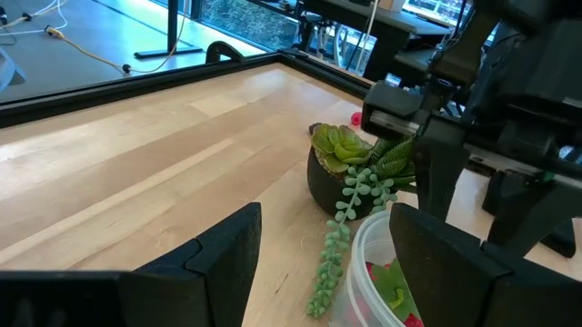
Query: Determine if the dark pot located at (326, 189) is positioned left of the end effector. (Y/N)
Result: N
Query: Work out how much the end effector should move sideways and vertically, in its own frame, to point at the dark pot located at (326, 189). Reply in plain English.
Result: The sideways and vertical offset from the gripper's axis to the dark pot located at (326, 189) is 2.2 cm right and 6.7 cm down.
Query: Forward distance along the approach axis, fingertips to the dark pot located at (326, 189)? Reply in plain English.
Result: The forward distance from the fingertips along the gripper's axis to the dark pot located at (326, 189) is 17.5 cm.
